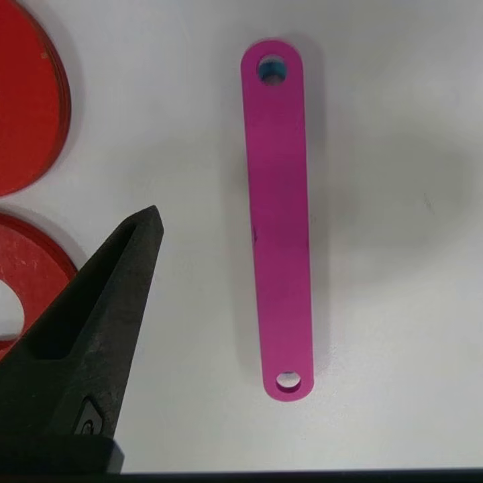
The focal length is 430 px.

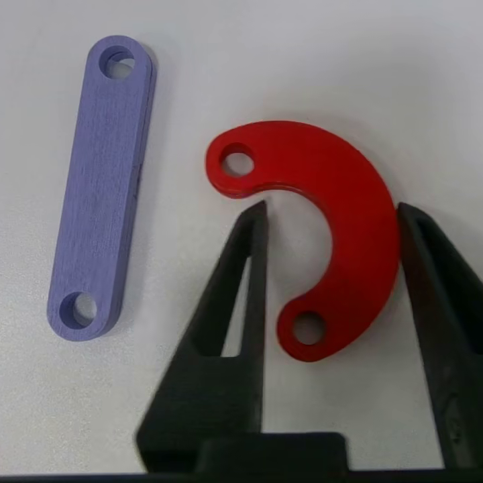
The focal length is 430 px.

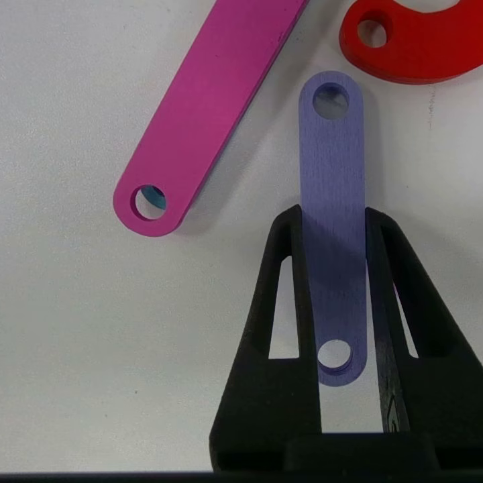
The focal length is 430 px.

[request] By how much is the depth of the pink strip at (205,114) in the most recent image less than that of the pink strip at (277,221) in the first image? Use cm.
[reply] 3.3 centimetres.
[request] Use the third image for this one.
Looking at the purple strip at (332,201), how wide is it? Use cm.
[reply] ~1.7 centimetres.
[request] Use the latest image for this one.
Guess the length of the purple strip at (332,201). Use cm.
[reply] ~8.7 centimetres.
